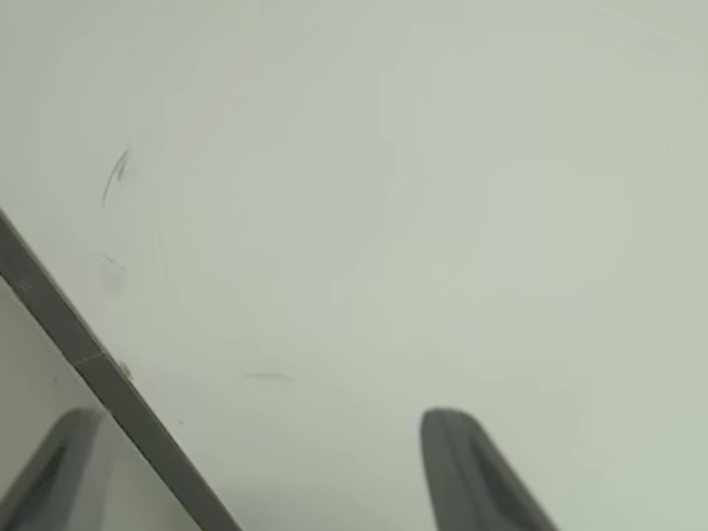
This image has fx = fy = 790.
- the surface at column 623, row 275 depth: 0.737 m
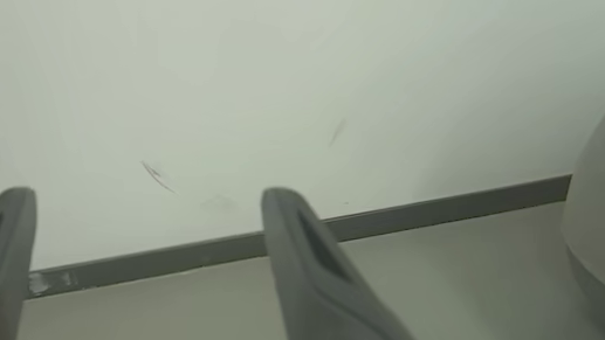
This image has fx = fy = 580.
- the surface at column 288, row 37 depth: 0.723 m
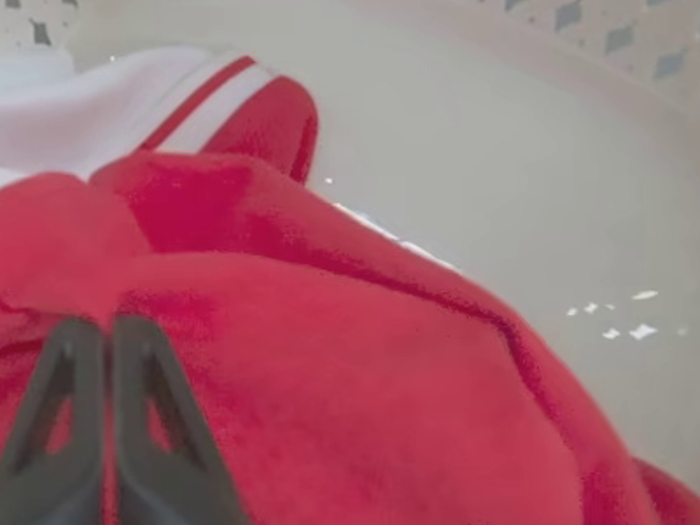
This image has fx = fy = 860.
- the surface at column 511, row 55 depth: 0.204 m
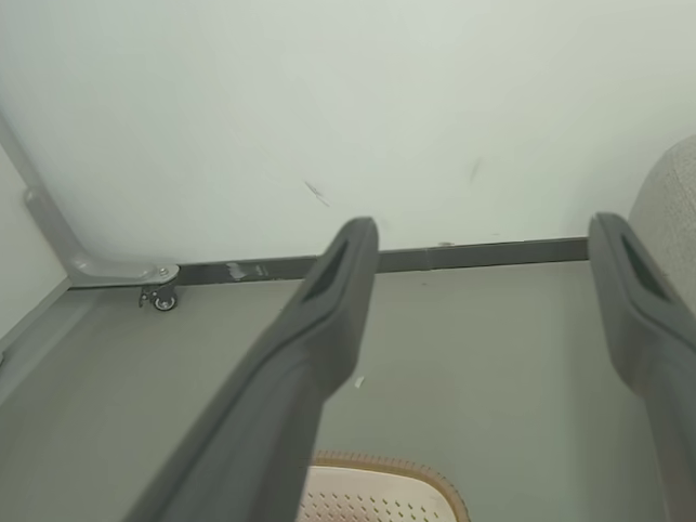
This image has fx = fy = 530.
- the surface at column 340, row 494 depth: 0.520 m
